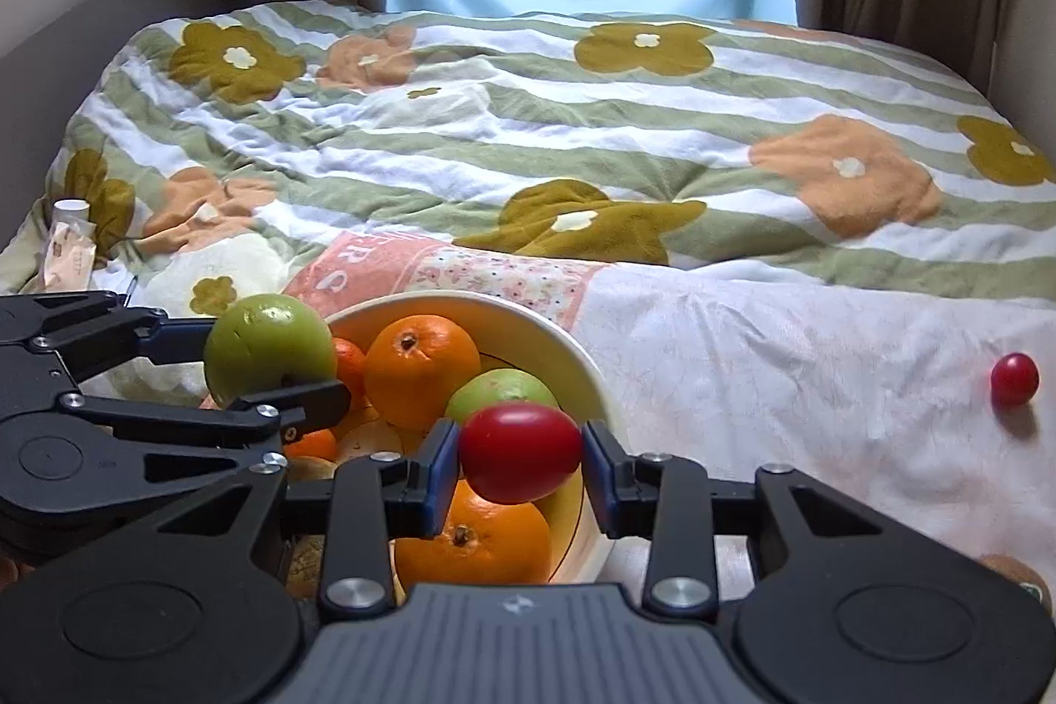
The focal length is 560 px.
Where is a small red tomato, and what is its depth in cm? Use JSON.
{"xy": [520, 449], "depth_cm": 13.4}
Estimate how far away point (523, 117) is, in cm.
84.3
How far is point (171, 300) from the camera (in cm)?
62.8
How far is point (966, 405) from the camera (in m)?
0.23
